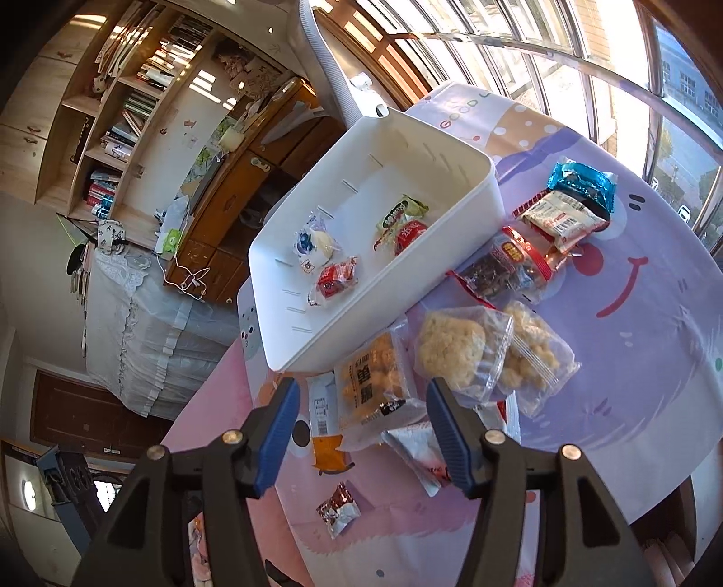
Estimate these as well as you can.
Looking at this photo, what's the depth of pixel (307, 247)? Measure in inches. 15.7
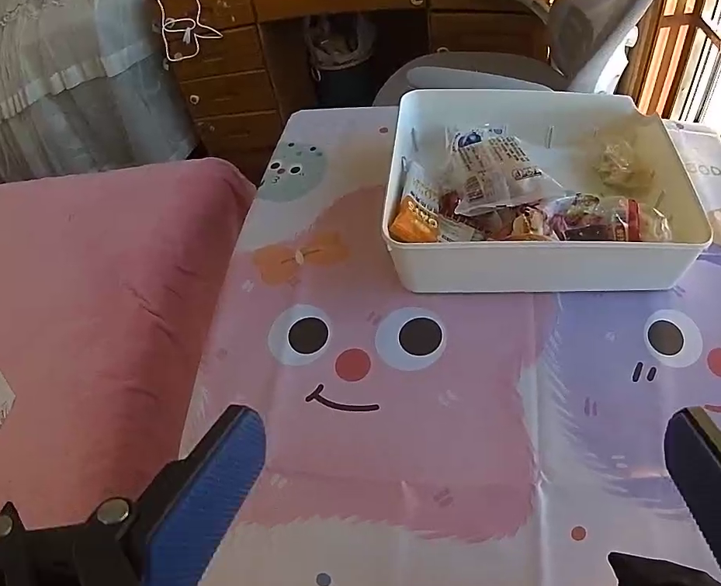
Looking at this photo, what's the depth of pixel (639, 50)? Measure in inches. 32.8
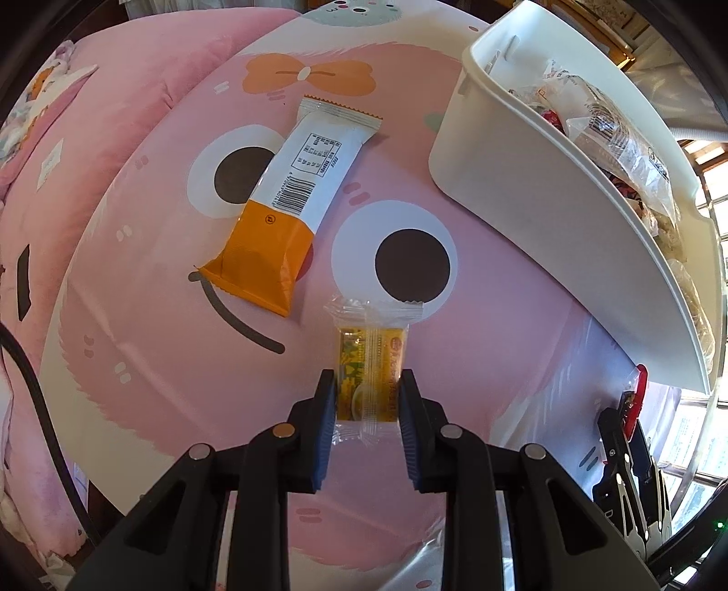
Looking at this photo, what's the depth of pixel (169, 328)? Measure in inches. 4.4
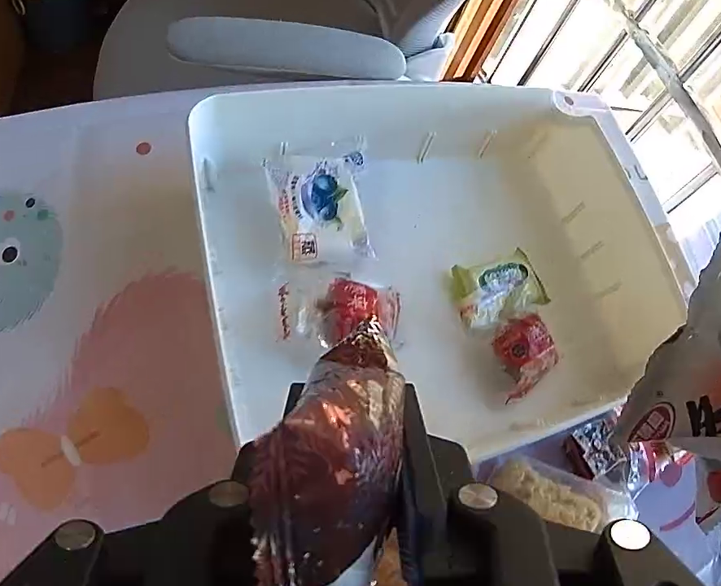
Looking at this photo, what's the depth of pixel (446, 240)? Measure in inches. 15.2
